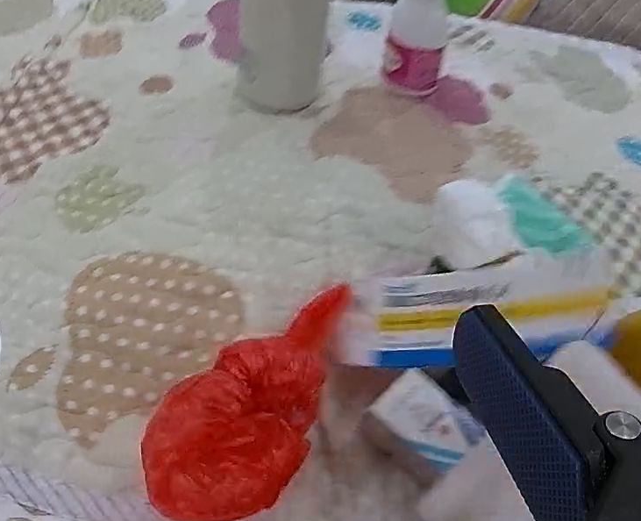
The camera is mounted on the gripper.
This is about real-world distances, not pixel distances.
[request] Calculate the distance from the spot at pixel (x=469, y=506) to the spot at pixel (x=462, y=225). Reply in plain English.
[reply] Straight-line distance, the spot at pixel (x=469, y=506) to the spot at pixel (x=462, y=225): 13.3 centimeters.
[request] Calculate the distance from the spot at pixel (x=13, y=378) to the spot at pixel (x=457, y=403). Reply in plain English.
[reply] Straight-line distance, the spot at pixel (x=13, y=378) to the spot at pixel (x=457, y=403): 20.4 centimeters.
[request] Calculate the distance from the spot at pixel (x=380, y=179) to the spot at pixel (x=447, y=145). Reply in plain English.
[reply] Straight-line distance, the spot at pixel (x=380, y=179) to the spot at pixel (x=447, y=145): 6.9 centimeters.
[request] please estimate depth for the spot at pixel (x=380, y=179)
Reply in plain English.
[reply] In this image, the depth of the spot at pixel (x=380, y=179) is roughly 34.9 centimeters.
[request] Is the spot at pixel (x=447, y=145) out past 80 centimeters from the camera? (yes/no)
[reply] no
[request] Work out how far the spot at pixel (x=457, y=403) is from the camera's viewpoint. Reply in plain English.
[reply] The spot at pixel (x=457, y=403) appears at a camera distance of 22.6 centimeters.
